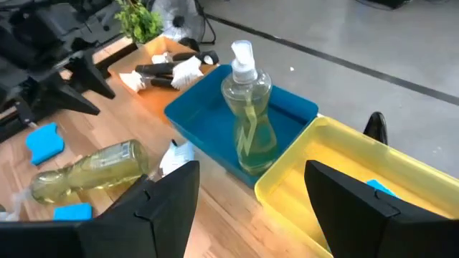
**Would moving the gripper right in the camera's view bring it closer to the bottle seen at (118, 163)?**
no

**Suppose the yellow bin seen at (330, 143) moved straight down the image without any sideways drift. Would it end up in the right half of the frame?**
yes

